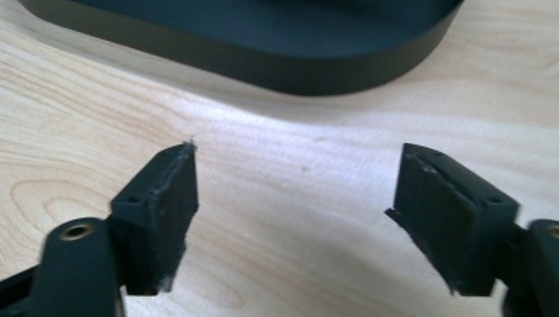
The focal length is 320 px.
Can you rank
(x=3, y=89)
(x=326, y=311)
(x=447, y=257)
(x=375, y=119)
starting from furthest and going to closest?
(x=3, y=89) → (x=375, y=119) → (x=326, y=311) → (x=447, y=257)

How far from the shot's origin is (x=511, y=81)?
0.15m

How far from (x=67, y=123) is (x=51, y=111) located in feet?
0.04

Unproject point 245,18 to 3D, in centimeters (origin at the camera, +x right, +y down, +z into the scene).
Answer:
(-1.9, -7.9, 17.6)

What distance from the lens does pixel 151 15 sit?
18.3 cm

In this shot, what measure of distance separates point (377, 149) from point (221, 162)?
7.1cm

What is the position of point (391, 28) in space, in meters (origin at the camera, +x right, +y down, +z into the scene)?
(0.059, -0.069, 0.167)

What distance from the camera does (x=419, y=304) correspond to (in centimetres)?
12.0

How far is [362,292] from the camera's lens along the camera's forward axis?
123mm

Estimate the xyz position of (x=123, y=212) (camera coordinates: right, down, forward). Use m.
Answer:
(-0.033, 0.011, 0.066)

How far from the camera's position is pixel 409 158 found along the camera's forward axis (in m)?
0.09

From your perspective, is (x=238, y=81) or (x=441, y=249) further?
(x=238, y=81)

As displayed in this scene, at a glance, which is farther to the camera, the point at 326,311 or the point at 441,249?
the point at 326,311

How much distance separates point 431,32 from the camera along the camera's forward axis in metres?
0.14

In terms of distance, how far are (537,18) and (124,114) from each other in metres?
0.22

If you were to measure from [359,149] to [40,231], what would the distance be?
149mm

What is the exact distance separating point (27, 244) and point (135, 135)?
0.07m

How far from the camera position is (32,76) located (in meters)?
0.17

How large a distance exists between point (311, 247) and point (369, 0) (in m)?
0.14

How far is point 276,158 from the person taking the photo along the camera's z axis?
146 mm

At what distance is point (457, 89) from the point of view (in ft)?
0.50

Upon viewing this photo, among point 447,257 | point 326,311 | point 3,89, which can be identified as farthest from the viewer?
point 3,89

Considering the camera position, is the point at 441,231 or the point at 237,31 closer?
the point at 441,231
